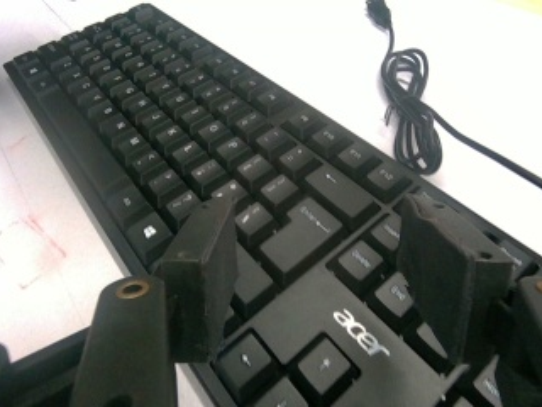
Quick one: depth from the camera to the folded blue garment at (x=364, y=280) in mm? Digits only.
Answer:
no folded blue garment in view
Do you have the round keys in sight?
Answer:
no
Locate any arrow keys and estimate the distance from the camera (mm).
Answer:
(x=246, y=363), 127 mm
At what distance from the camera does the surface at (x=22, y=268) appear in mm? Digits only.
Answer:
183
